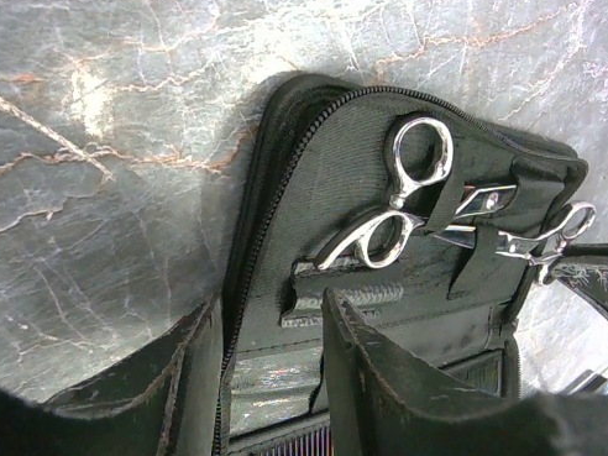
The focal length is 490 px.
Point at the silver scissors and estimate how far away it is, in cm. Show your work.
Position in the image: (360, 232)
Endpoints: (359, 258), (441, 121)
Apparent size = √((441 - 359)² + (258 - 121)²) = 160 px
Physical size ≈ 5.6 cm
Depth = focal length × physical size / apparent size = 490 × 5.6 / 160 = 17.1 cm
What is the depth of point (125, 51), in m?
0.108
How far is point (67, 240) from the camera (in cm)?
11.6
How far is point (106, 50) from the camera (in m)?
0.105
